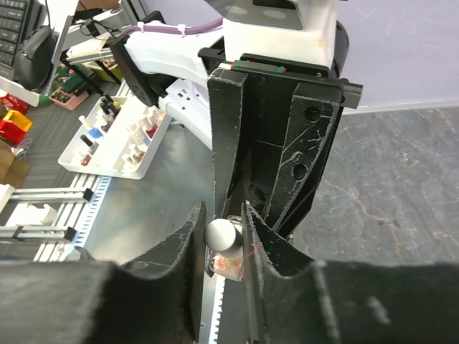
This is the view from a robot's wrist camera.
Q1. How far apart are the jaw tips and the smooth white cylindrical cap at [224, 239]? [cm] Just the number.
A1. 2.1

